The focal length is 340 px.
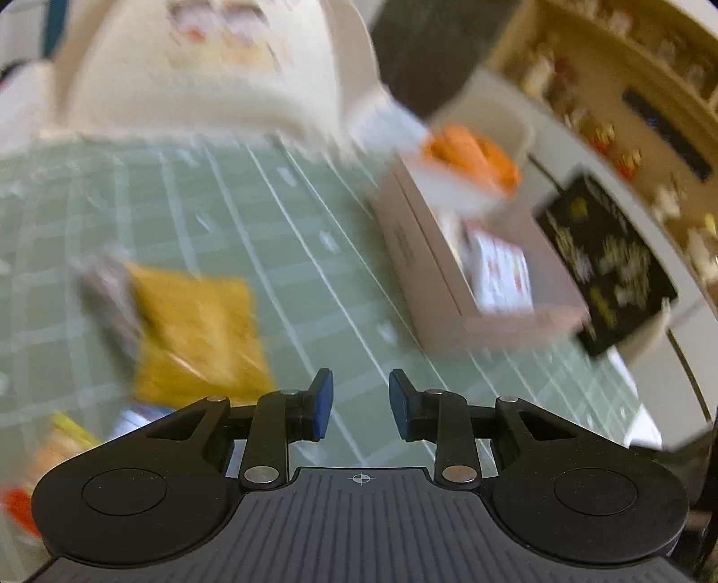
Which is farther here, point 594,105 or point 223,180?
point 594,105

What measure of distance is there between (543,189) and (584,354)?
3.010 feet

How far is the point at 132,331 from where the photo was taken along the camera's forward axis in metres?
0.183

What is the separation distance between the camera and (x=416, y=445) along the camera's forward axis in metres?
0.217

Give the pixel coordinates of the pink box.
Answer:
[453, 332]

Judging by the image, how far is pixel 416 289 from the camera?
285 millimetres

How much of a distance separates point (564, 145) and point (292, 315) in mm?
1215

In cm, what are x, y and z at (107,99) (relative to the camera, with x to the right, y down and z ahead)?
(-29.4, -22.8, 25.5)

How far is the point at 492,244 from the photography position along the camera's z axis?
342mm

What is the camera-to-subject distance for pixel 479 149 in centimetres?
43.8

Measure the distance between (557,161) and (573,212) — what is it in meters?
0.823

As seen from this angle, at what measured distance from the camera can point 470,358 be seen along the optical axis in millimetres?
290

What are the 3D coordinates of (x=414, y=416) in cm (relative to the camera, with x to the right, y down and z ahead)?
(1.6, 3.6, 9.4)

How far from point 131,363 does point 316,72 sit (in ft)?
1.251

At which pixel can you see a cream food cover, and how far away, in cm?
(202, 67), 29.3 cm

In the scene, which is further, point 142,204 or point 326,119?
point 326,119

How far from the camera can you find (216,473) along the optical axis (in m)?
0.057

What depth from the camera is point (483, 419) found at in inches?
3.45

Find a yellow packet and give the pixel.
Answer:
(197, 337)
